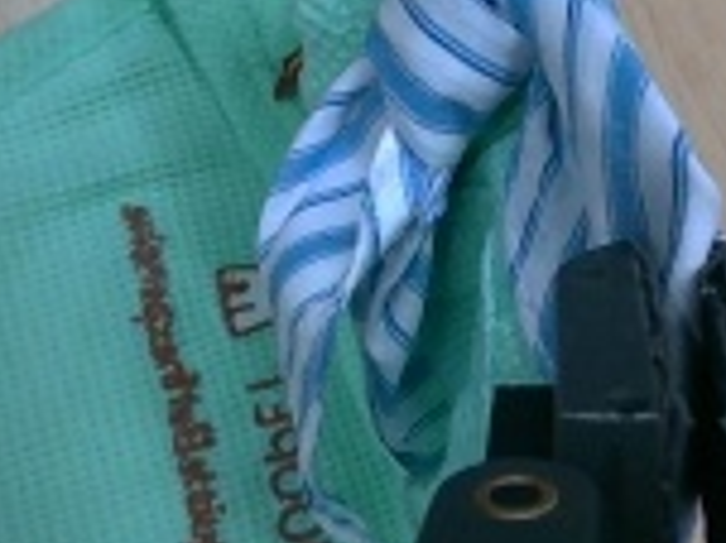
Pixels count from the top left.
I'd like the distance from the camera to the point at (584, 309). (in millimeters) About 80 millimeters.
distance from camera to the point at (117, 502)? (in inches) About 8.4 inches.
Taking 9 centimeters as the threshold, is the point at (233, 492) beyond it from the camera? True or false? True.
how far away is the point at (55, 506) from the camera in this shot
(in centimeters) About 21.1 centimeters.
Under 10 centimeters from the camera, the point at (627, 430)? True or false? True.
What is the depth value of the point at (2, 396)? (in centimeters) About 21.7 centimeters.
